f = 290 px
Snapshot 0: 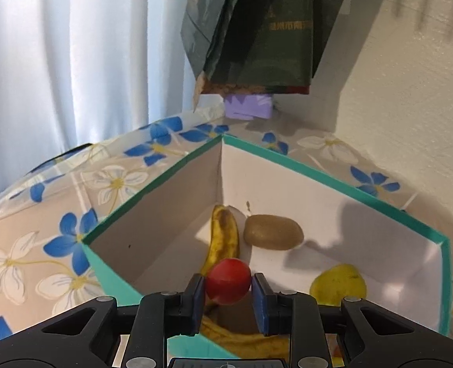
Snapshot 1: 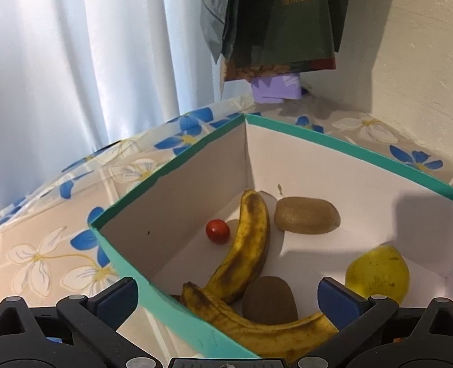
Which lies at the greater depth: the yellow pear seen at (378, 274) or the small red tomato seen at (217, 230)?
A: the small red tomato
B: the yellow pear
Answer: A
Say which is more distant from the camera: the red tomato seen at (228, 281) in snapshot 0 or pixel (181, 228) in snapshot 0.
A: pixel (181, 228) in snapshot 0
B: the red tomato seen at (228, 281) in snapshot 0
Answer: A
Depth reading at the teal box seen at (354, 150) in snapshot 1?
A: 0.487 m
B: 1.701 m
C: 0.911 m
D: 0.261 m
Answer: D
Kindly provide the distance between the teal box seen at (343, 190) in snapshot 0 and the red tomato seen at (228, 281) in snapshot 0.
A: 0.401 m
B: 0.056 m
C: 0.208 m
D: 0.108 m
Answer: C
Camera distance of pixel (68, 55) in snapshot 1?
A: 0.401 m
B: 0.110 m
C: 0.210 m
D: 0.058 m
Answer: A
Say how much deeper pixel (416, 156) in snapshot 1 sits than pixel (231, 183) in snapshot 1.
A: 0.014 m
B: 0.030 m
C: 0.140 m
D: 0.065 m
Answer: D
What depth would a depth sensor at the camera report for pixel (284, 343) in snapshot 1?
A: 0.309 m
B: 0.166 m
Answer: B
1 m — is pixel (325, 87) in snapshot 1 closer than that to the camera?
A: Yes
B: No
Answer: A
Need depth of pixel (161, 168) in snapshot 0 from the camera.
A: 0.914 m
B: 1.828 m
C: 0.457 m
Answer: C
